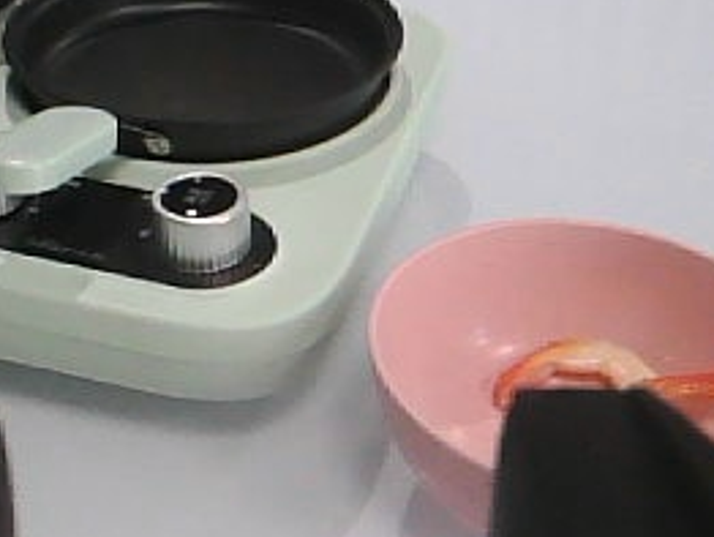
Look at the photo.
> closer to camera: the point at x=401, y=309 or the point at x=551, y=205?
The point at x=401, y=309
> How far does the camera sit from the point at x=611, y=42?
728 millimeters
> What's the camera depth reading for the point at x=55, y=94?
491 millimeters
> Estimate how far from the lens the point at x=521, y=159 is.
620 millimeters
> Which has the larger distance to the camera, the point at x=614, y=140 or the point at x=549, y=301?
The point at x=614, y=140
